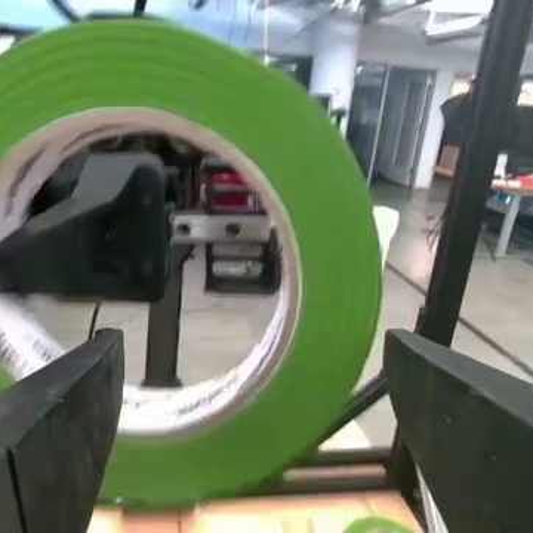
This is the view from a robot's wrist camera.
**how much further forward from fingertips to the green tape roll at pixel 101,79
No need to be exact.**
2 centimeters.

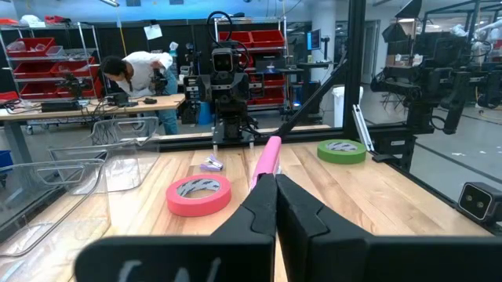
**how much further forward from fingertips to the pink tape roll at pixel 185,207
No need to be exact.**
27 centimeters.

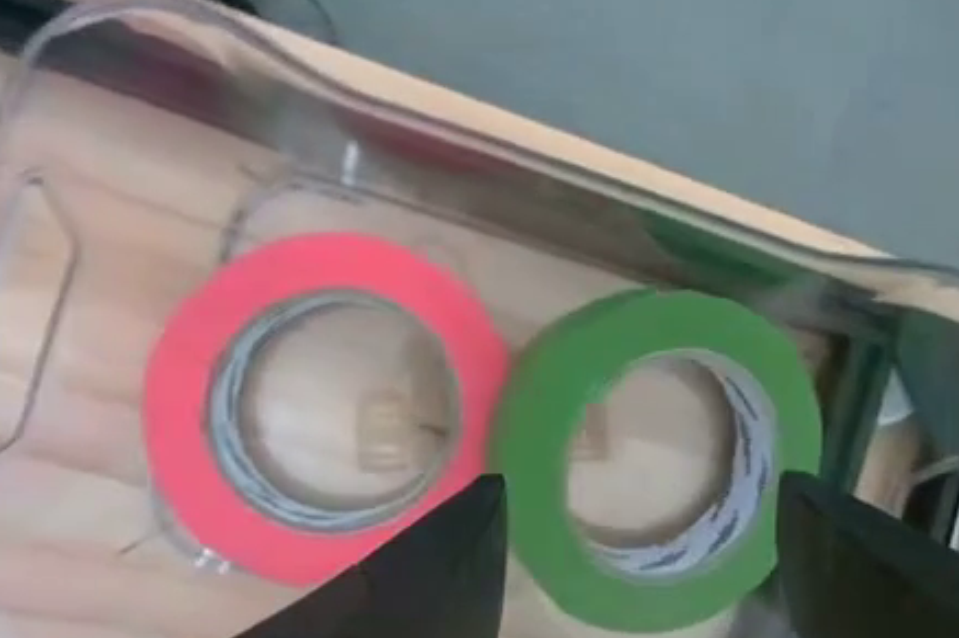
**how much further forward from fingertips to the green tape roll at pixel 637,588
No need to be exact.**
10 centimeters.

